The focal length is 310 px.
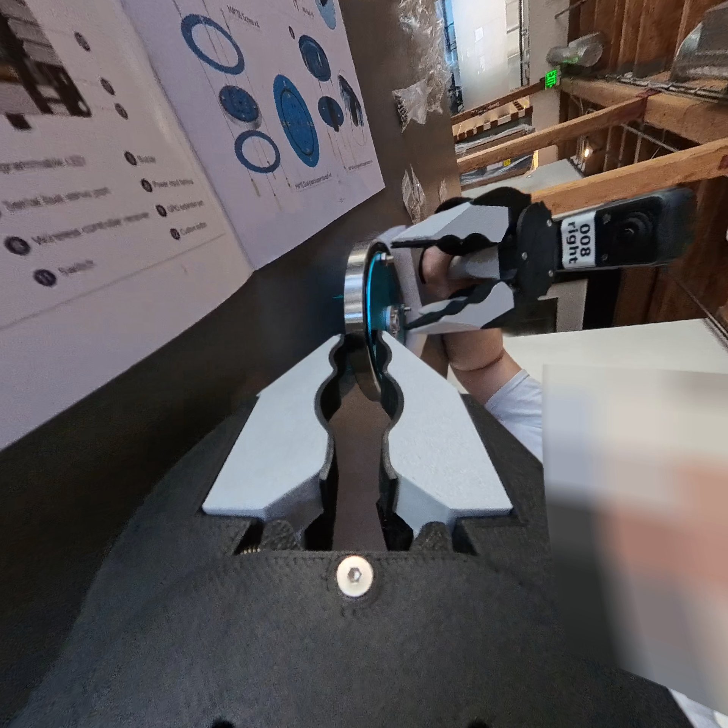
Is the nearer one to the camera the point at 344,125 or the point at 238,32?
the point at 238,32

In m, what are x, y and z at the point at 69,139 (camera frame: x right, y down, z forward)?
(-0.059, -0.045, 0.061)

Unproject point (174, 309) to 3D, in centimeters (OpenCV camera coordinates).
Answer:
(-4.9, -1.4, 7.9)

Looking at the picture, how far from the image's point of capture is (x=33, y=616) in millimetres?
61

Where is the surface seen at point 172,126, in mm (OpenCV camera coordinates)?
(-57, -71, 91)

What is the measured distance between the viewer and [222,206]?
113 millimetres

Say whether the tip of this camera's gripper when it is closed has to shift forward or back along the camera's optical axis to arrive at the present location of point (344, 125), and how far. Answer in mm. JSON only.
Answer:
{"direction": "forward", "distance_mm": 59}

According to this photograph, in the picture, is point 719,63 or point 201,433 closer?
point 201,433

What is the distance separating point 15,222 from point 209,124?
80mm

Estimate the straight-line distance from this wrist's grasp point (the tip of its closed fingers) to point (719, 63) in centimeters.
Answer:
383.1

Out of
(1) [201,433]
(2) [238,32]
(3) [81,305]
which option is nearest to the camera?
(3) [81,305]

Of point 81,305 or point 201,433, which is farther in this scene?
point 201,433

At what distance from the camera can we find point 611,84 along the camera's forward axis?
4.468 metres

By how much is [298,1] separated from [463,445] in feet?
0.814

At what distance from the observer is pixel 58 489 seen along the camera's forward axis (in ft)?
0.216

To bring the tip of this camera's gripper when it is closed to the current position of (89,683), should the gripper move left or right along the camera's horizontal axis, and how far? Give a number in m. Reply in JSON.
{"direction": "left", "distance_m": 0.036}

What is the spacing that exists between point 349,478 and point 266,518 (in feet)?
0.409

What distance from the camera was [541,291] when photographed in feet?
0.844

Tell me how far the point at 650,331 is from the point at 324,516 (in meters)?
4.120

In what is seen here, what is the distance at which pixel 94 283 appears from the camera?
0.206 feet

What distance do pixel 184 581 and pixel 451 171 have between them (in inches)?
35.72

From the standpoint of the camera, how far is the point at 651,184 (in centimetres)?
220.2

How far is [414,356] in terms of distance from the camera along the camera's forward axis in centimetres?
11.4

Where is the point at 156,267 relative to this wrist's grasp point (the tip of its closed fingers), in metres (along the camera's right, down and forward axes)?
(-0.051, -0.009, -0.077)

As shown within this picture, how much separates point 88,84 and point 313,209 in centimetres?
10.7

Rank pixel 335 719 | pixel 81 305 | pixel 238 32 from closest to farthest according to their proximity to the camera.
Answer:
pixel 335 719 < pixel 81 305 < pixel 238 32

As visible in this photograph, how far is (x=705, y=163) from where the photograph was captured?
2065mm
